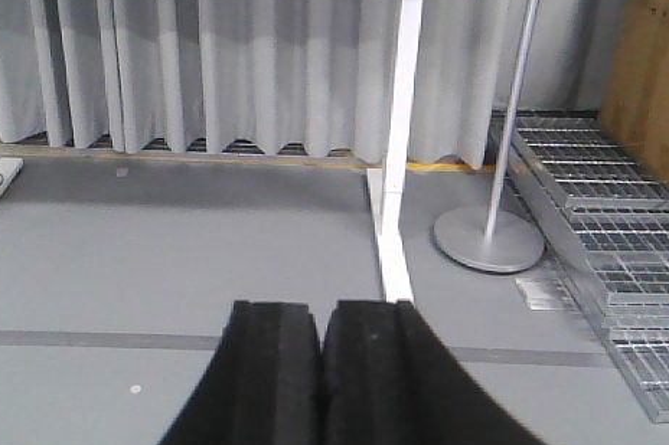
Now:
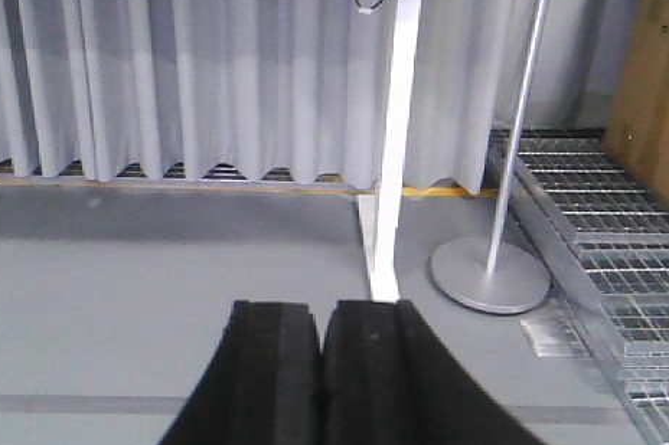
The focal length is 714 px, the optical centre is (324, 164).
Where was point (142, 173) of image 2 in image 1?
[166, 147]
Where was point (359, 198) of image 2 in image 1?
[368, 171]
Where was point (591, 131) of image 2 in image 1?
[589, 112]
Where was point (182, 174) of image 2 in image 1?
[204, 148]
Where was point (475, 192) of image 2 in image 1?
[477, 167]
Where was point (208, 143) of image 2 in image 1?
[228, 119]
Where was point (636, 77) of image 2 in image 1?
[627, 57]
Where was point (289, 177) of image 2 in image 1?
[303, 152]
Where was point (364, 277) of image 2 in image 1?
[372, 240]
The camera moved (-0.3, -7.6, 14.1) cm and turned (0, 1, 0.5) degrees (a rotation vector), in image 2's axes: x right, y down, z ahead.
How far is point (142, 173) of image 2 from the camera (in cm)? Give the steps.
In image 1: (166, 147)
Lens distortion: small
Without the rotation = (166, 147) rotated by (0, -1, -0.5) degrees = (153, 148)
Parallax in y = 148 − 173 = -25 px
Pixels from centre = 148 − 164 = -16 px
Depth = (focal length × move down − pixels from centre × move ahead) / parallax = (714 × (-7.6) − (-16) × 14.1) / (-25) = (-5426.4 − (-225.6)) / (-25) = -5200.8 / (-25) = 208.0 cm
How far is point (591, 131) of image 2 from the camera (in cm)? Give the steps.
In image 1: (589, 112)
Lens distortion: small
Without the rotation = (589, 112) rotated by (0, -1, -0.5) degrees = (574, 110)
Parallax in y = 110 − 131 = -21 px
Pixels from centre = 110 − 164 = -54 px
Depth = (focal length × move down − pixels from centre × move ahead) / parallax = (714 × (-7.6) − (-54) × 14.1) / (-21) = (-5426.4 − (-761.4)) / (-21) = -4665 / (-21) = 222.1 cm
